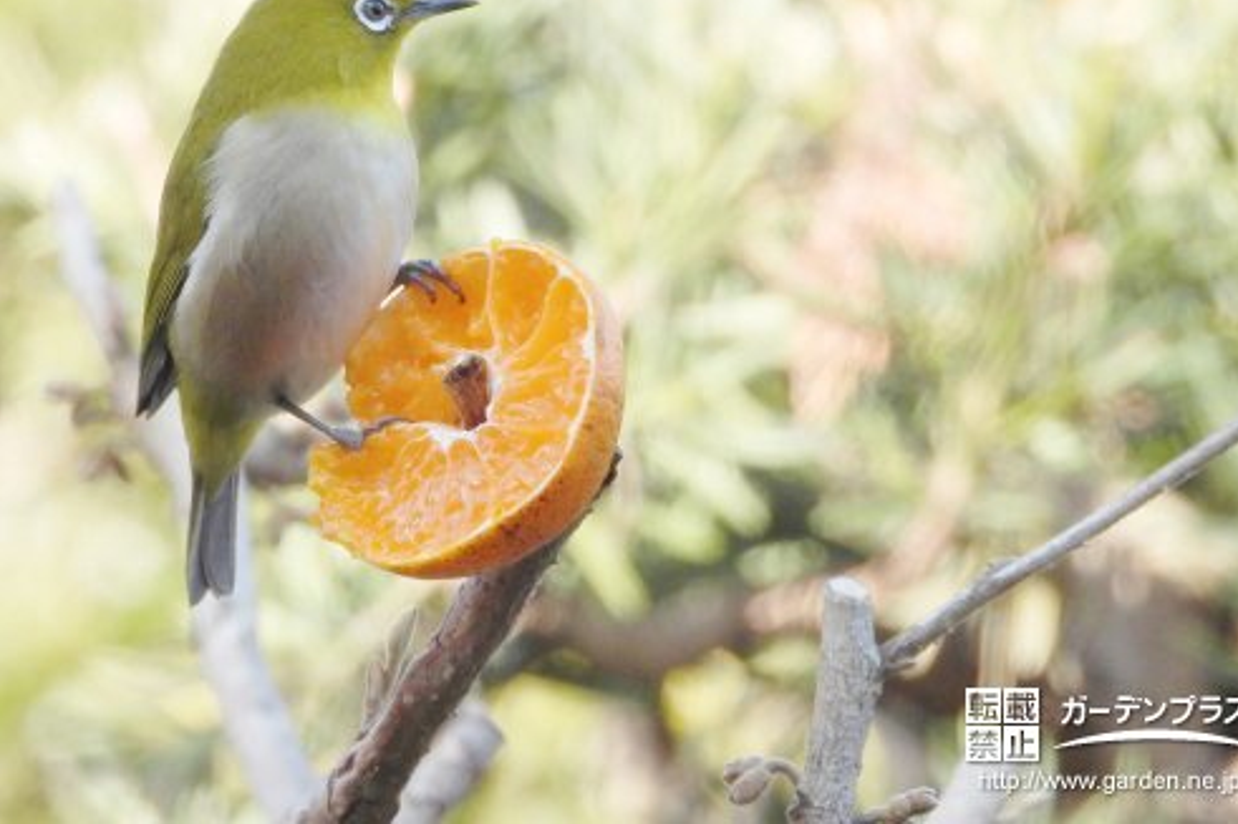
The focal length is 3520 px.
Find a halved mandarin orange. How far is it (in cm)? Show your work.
Location: (477, 417)
Edges: (374, 563), (578, 270)
Size in the image = sqrt((578 - 374)**2 + (563 - 270)**2) = 357 px
True size ~ 5.2 cm
Distance = focal length * true size / size in the image = 3520 * 5.2 / 357 = 51.3 cm
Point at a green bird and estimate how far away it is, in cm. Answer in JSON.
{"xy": [281, 230], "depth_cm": 58.2}
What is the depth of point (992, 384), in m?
0.736
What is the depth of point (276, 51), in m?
0.598
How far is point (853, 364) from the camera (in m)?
0.756
